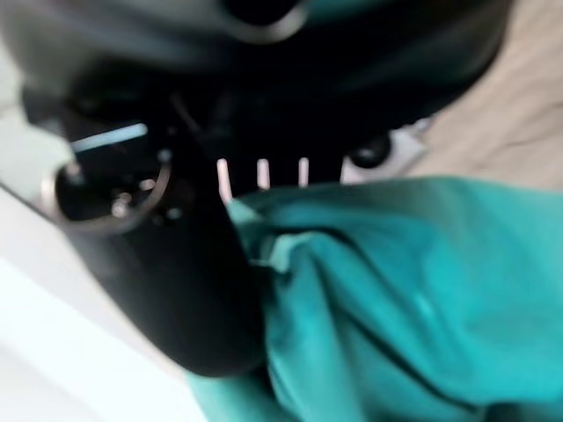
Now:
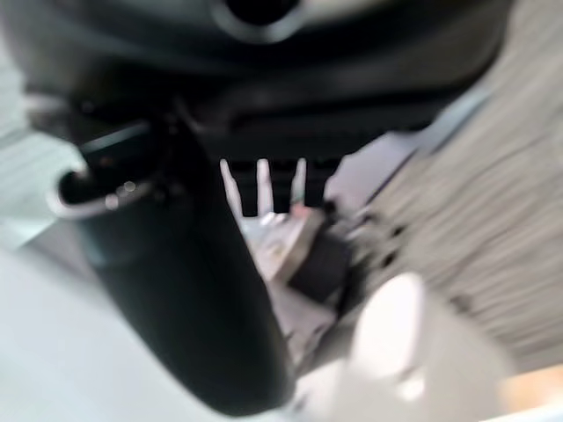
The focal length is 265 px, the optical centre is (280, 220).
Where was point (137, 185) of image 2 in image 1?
on the gripper
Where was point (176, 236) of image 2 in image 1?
on the gripper
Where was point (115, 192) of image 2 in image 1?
on the gripper
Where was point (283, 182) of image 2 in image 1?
moved
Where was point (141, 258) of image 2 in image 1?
on the gripper
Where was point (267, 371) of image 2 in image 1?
on the gripper
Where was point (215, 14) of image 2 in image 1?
on the gripper
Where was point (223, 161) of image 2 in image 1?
on the gripper
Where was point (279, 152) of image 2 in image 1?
on the gripper
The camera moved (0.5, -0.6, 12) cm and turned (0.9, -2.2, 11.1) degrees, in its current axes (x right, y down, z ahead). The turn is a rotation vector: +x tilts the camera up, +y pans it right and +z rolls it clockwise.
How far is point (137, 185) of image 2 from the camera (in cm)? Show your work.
Match in image 1: it moves with the camera, so can't triangulate
Depth by eye ≈ 4.3 cm
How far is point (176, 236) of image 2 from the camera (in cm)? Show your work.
Match in image 1: it moves with the camera, so can't triangulate
Depth by eye ≈ 4.5 cm
